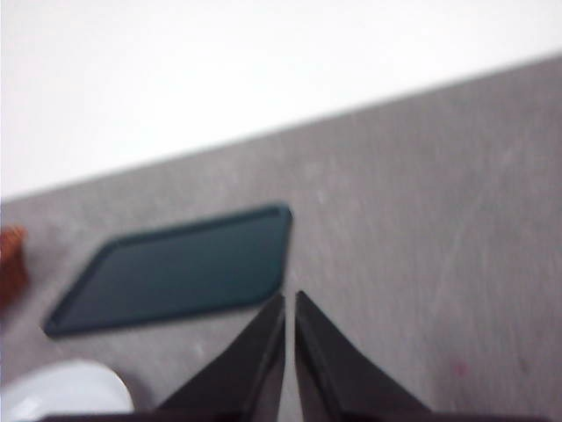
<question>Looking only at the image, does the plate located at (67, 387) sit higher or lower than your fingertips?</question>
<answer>lower</answer>
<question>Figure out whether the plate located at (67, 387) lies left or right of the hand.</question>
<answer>left</answer>
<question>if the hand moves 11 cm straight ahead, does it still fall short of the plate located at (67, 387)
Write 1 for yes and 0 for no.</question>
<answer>1</answer>
